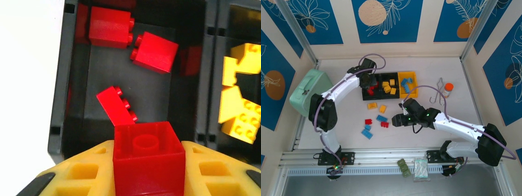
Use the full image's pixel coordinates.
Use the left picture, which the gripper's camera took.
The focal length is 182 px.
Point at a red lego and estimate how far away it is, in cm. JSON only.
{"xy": [147, 158], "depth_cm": 6.4}
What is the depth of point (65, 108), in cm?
13.1
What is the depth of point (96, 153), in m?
0.08
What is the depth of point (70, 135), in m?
0.15
